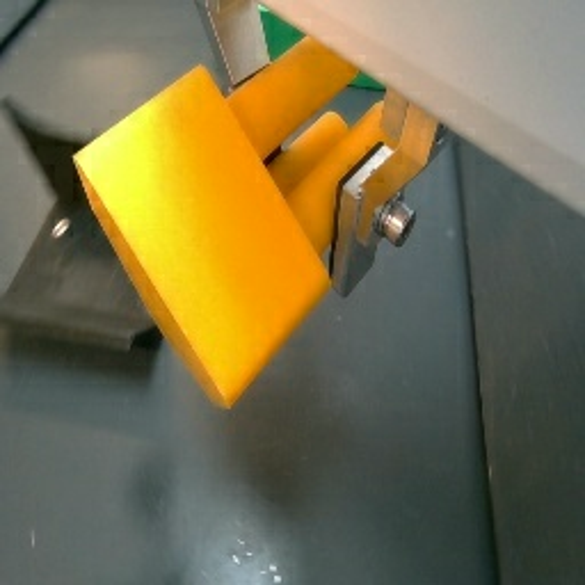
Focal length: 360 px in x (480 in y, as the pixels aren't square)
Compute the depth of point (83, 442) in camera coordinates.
about 21.3 centimeters
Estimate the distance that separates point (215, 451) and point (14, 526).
about 11.2 centimeters
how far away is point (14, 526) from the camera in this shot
about 19.4 centimeters
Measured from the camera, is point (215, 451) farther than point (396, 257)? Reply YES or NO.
NO
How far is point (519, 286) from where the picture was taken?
about 21.6 centimeters
